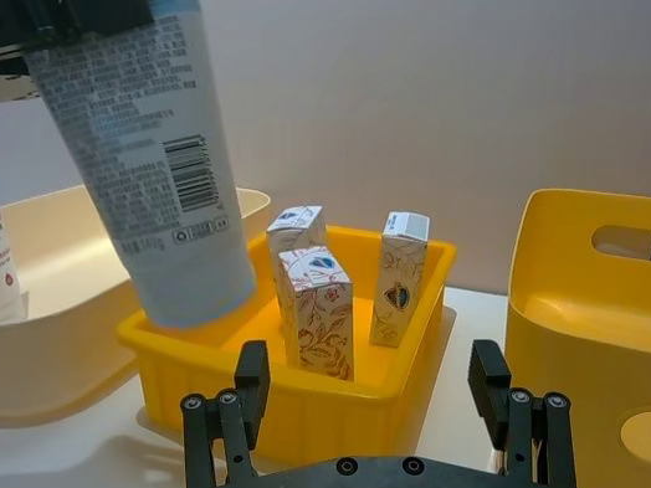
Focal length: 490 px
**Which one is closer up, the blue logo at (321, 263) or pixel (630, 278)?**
the blue logo at (321, 263)

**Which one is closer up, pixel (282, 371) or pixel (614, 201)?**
pixel (282, 371)

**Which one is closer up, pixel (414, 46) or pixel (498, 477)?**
pixel (498, 477)

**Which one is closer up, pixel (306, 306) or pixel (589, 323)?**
pixel (306, 306)

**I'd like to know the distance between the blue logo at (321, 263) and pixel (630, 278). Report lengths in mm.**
322 mm

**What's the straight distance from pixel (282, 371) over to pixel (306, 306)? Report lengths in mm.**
45 mm

